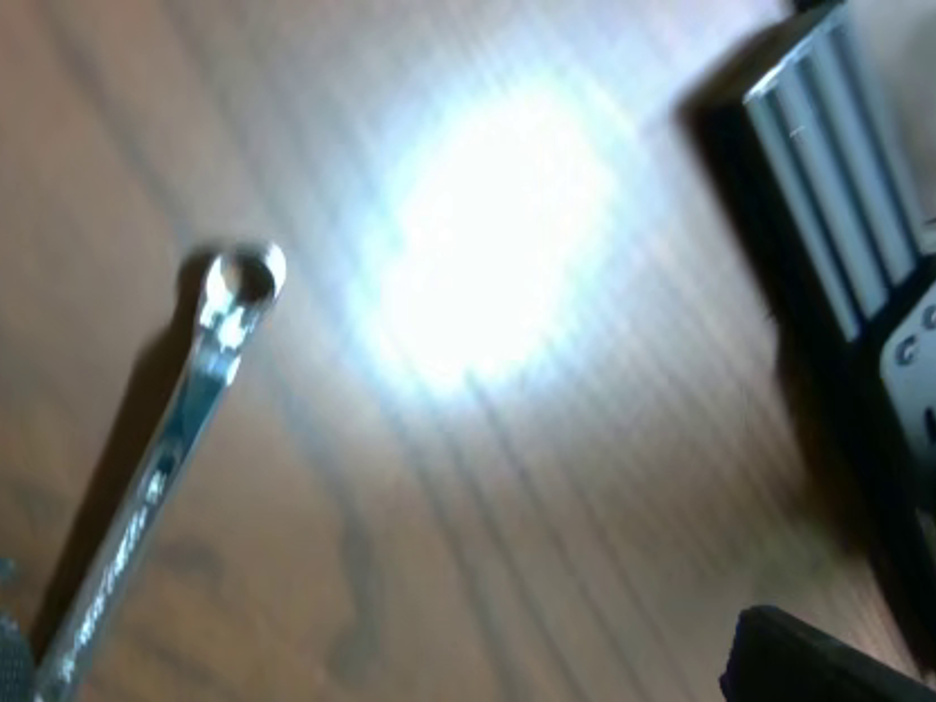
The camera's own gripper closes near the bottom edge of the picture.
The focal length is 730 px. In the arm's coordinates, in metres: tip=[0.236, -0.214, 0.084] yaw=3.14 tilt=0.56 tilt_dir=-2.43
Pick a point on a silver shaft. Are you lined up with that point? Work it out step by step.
Silver shaft: at (248, 268)
Where the gripper would land: (209, 515)
Gap right in the image ≈ 0.009 m
Gap up in the image ≈ 0.061 m
Image right, in the arm's axes = (cos(yaw), sin(yaw)) = (cos(3.14), sin(3.14)) = (-1.000, 0.002)
Image up, in the arm's axes = (-sin(yaw), cos(yaw)) = (-0.002, -1.000)
Move = gap right × image right + gap up × image up = 0.009 × (-1.000, 0.002) + 0.061 × (-0.002, -1.000) = (-0.009, -0.061) m
New position = tip + move = (0.236, -0.214) + (-0.009, -0.061) = (0.227, -0.275) m
Length of the move = √((-0.009)² + (-0.061)²) = 0.062 m
Lined up (within 0.02 m)? 0.062 ≥ 0.02, so no
